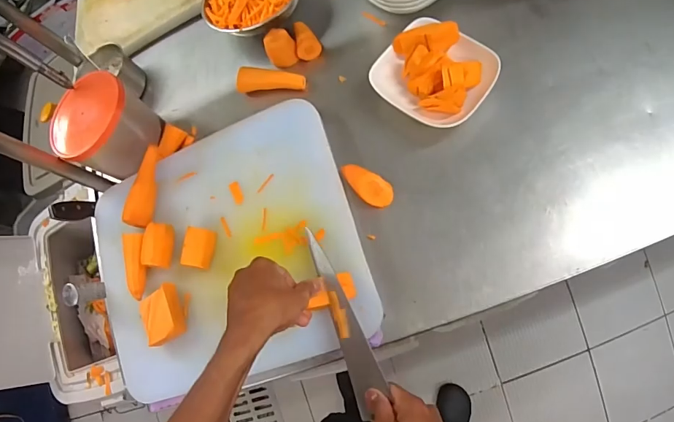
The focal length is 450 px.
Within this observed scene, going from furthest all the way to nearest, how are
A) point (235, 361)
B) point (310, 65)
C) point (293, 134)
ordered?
point (310, 65) > point (293, 134) > point (235, 361)

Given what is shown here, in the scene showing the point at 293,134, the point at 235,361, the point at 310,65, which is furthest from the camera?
the point at 310,65

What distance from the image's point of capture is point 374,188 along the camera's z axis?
0.580 metres

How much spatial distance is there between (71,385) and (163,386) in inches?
17.87

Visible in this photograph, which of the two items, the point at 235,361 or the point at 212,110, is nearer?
the point at 235,361

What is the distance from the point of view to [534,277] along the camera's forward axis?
519 mm

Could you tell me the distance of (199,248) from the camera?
0.567m

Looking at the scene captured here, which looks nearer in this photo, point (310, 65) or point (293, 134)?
point (293, 134)

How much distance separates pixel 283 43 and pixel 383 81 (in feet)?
0.548

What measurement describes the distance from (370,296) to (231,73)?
41.0 centimetres

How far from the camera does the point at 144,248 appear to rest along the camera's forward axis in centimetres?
57.8

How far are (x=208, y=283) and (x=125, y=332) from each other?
0.507 feet

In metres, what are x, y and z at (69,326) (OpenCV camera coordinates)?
(-0.680, 0.268, 0.962)

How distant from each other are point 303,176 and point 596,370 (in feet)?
3.778

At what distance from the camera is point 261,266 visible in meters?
0.464

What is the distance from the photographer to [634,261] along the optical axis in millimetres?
1182

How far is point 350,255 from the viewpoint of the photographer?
544mm

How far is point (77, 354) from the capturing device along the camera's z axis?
0.938 meters

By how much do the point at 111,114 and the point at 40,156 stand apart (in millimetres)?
159

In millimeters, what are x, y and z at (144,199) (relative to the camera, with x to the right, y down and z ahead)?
(-277, -23, 606)

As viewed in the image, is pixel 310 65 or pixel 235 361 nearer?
pixel 235 361

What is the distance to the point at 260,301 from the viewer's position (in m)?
0.419

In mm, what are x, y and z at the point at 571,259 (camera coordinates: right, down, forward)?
(298, 53, 514)
